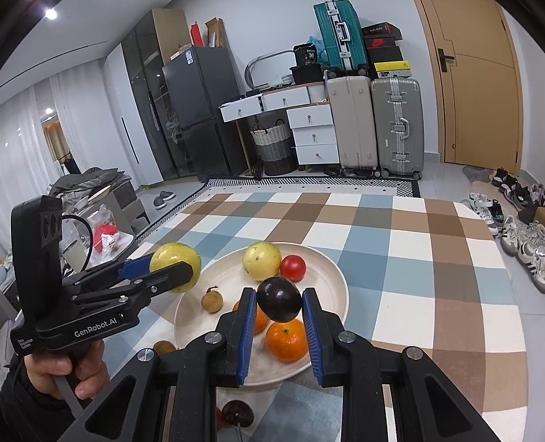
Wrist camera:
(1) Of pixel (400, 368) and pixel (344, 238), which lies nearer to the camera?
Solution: pixel (400, 368)
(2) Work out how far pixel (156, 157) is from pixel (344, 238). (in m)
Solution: 3.551 metres
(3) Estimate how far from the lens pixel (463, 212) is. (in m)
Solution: 0.328 metres
